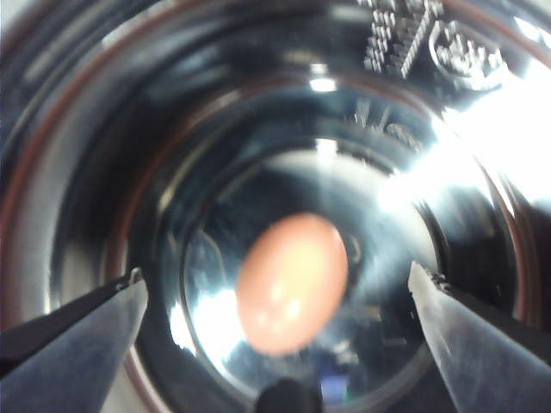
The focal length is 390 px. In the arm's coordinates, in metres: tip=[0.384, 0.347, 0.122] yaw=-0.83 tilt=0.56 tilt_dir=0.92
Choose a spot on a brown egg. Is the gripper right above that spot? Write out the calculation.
Brown egg: pixel (291, 281)
Spot straight below the gripper: (284, 280)
Gap right in the picture ≈ 0.002 m
Gap up in the picture ≈ -0.001 m
Picture right, in the arm's axes = (cos(yaw), sin(yaw)) = (cos(-0.83), sin(-0.83)) = (0.675, -0.738)
Picture up, in the arm's axes = (-sin(yaw), cos(yaw)) = (0.738, 0.675)
Move = gap right × picture right + gap up × picture up = 0.002 × (0.675, -0.738) + (-0.001) × (0.738, 0.675) = (0.001, -0.002) m
New position = tip + move = (0.384, 0.347) + (0.001, -0.002) = (0.385, 0.345) m
Distance to move = √(0.001² + (-0.002)²) = 0.002 m
Lined up (within 0.02 m)? 0.002 < 0.02, so yes
